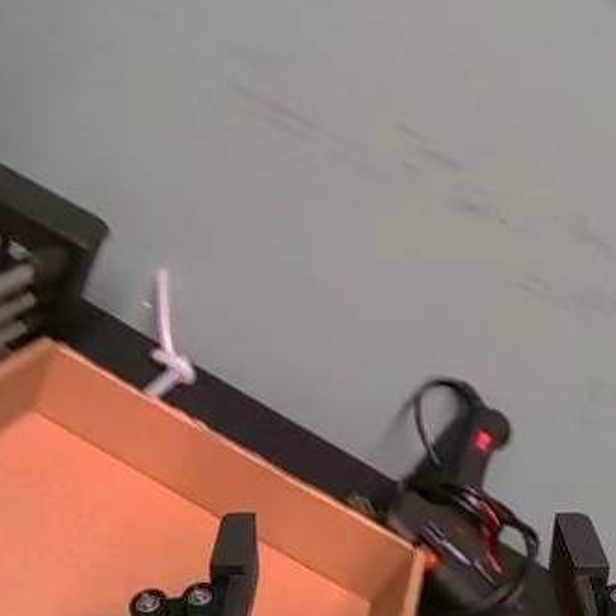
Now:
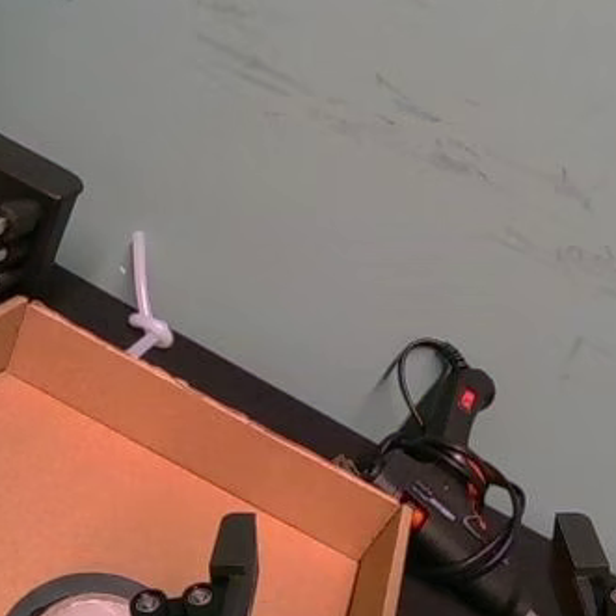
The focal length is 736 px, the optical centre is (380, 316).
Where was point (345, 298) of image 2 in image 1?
[363, 337]
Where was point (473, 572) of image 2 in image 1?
[487, 615]
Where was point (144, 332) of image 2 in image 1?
[166, 369]
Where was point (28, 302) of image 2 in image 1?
[53, 343]
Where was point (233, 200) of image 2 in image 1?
[255, 240]
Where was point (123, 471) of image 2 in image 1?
[143, 511]
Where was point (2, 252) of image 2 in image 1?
[30, 298]
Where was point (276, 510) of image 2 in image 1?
[291, 551]
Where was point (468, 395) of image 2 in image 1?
[483, 436]
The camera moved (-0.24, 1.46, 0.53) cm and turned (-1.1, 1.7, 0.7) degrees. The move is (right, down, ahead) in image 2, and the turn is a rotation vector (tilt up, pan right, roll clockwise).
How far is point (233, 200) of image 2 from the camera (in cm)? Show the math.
Same point in image 1: (255, 240)
Lens distortion: small
Corrected for the turn = (255, 240) rotated by (1.1, -1.7, -0.7) degrees = (231, 227)
Parallax in y = 227 − 200 = 27 px
Pixels from centre = 227 − 316 = -89 px
Depth = (focal length × move down − pixels from centre × move ahead) / parallax = (736 × 1.46 − (-89) × 0.53) / 27 = (1074.56 − (-47.17)) / 27 = 1121.73 / 27 = 41.5 cm
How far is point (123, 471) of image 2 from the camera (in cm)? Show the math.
Same point in image 1: (143, 511)
Lens distortion: small
Corrected for the turn = (143, 511) rotated by (1.1, -1.7, -0.7) degrees = (122, 501)
Parallax in y = 501 − 471 = 30 px
Pixels from centre = 501 − 316 = 185 px
Depth = (focal length × move down − pixels from centre × move ahead) / parallax = (736 × 1.46 − 185 × 0.53) / 30 = (1074.56 − 98.05) / 30 = 976.51 / 30 = 32.6 cm
